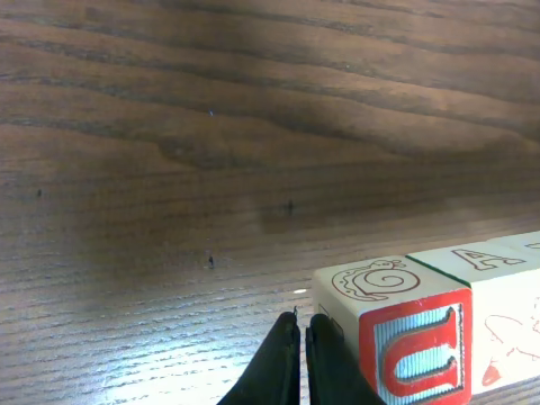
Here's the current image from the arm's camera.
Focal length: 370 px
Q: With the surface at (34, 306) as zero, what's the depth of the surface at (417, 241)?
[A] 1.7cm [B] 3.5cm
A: B
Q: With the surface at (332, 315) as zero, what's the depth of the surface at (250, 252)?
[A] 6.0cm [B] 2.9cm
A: A
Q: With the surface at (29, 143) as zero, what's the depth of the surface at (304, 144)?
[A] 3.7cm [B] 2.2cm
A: B
